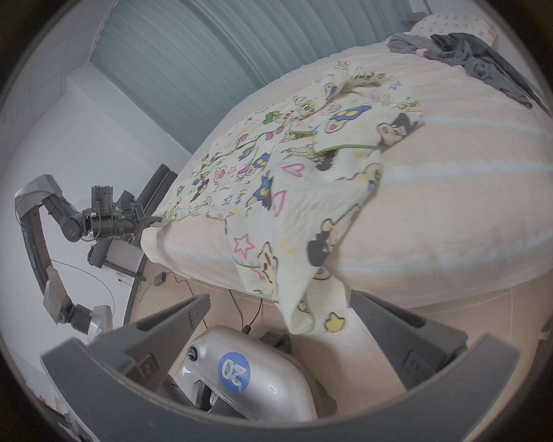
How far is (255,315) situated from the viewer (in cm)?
56.8

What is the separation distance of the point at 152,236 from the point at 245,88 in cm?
166.1

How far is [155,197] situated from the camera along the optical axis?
1680 millimetres

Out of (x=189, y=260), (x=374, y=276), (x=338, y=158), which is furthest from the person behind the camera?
(x=189, y=260)

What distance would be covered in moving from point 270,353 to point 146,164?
2.513 metres

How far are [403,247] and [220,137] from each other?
64.1 centimetres

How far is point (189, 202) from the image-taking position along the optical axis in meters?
0.328

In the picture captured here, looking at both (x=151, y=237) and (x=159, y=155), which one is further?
(x=159, y=155)

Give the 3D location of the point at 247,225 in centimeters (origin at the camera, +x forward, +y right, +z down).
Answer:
(16.6, -3.2, 0.5)

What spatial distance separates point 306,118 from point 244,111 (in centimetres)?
62.6

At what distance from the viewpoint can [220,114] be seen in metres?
1.549

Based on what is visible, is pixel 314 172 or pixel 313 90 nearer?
pixel 314 172

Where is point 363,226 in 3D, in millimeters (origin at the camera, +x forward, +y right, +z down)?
(104, 66, 4)

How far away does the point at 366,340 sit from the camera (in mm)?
329

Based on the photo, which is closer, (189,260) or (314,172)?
(314,172)

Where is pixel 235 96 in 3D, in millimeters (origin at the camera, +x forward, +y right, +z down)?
(1322, -451, -1381)

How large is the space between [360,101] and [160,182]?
242.4cm

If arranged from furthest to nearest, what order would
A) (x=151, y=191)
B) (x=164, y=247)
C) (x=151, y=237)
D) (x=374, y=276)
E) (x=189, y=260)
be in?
(x=151, y=191), (x=151, y=237), (x=164, y=247), (x=189, y=260), (x=374, y=276)

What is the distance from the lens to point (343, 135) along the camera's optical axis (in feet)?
0.429

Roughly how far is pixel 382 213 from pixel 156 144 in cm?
267.7

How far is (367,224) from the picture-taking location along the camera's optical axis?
0.103m

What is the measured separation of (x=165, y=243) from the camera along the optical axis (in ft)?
1.081

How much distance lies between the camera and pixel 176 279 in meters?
1.045
